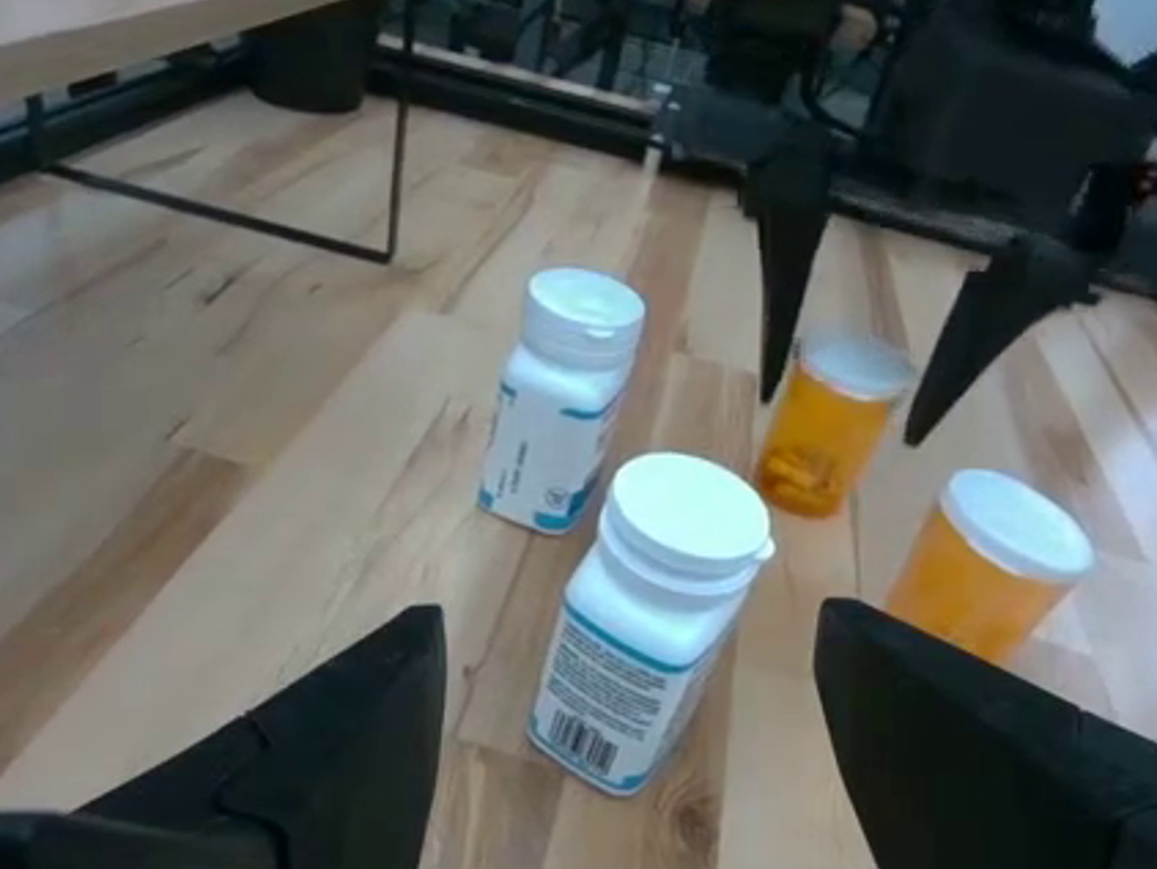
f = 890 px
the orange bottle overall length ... 3 inches
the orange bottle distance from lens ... 14 inches
